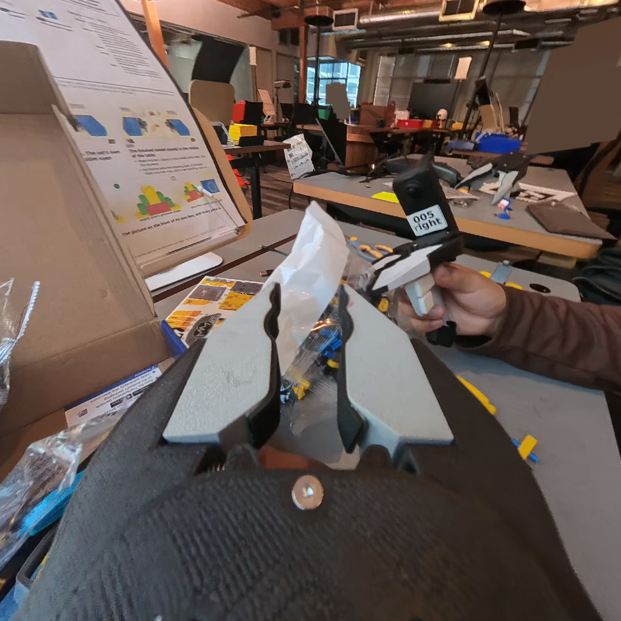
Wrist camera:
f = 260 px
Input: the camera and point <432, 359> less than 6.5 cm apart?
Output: No
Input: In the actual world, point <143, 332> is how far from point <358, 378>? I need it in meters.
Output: That's roughly 0.295 m.
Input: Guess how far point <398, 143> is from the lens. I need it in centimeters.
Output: Roughly 432.1 cm.
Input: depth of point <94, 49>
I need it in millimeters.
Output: Around 365 mm.
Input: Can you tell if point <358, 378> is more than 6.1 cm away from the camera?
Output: Yes
